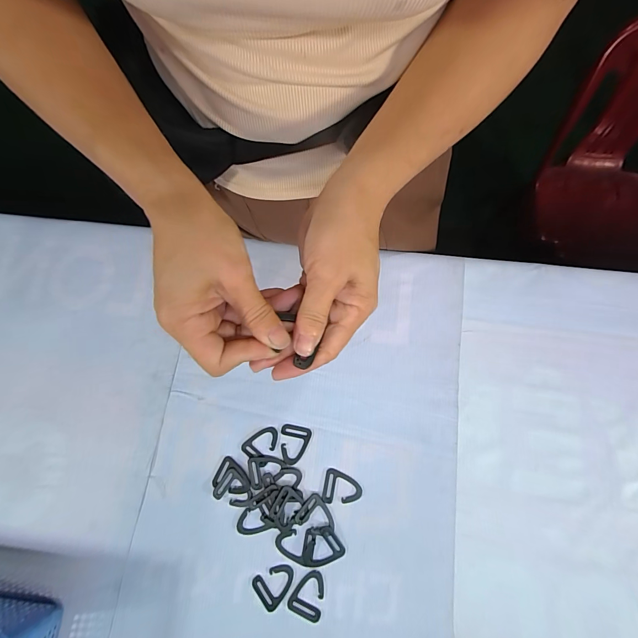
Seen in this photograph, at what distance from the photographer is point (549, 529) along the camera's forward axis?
0.366 m

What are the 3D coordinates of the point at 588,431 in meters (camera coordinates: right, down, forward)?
(0.315, 0.132, 0.386)

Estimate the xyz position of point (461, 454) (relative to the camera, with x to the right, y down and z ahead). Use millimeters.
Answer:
(166, 159, 386)

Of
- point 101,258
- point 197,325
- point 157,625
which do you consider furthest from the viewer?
point 101,258

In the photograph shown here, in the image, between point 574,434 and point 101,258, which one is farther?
point 101,258

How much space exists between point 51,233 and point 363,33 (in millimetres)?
491

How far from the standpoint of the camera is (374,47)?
224mm

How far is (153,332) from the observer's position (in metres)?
0.435

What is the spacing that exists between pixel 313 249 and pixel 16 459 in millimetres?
476

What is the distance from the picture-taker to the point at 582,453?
0.380 metres

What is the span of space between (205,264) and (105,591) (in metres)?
0.413

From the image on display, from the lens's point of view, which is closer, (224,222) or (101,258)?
(224,222)

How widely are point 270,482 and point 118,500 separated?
0.182 meters

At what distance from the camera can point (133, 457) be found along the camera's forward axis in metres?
0.397

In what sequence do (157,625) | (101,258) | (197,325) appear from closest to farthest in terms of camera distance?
(197,325) < (157,625) < (101,258)

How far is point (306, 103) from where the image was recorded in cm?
24.0

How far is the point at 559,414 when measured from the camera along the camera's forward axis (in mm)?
393

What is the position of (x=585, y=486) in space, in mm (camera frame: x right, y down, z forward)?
(302, 190, 374)

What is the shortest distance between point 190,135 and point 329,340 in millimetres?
210

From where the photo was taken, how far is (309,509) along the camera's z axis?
37.6 cm

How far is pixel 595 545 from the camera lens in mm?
363

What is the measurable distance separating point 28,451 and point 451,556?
51.9 cm

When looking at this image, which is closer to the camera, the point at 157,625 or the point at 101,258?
the point at 157,625
